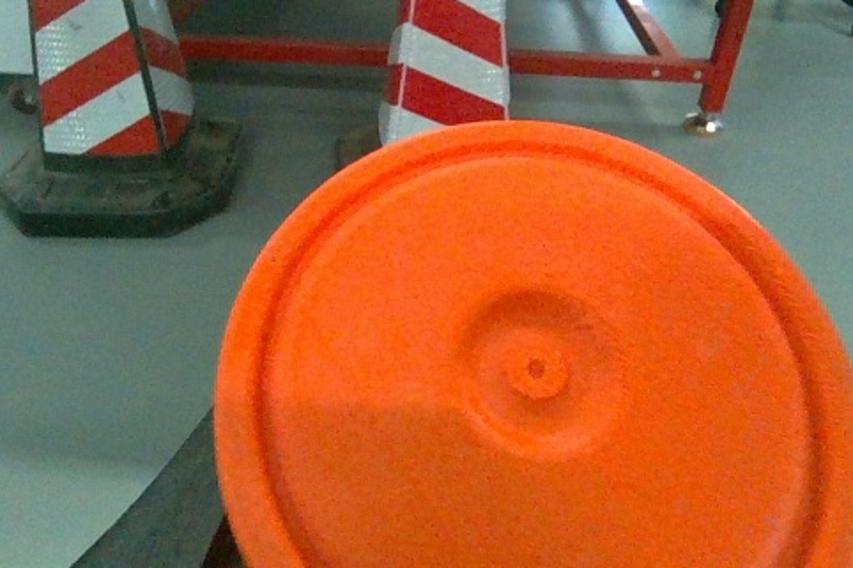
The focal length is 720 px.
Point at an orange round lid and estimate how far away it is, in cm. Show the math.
Position in the image: (524, 365)
Edge pixels: (222, 359), (848, 359)
Apparent size = 848 − 222 = 626 px
True size ≈ 5.6 cm
Distance from the camera = focal length × true size ÷ apparent size = 720 × 5.6 ÷ 626 = 6.4 cm
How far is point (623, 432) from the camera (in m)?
0.06
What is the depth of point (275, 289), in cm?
6.5
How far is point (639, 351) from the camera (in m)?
0.06
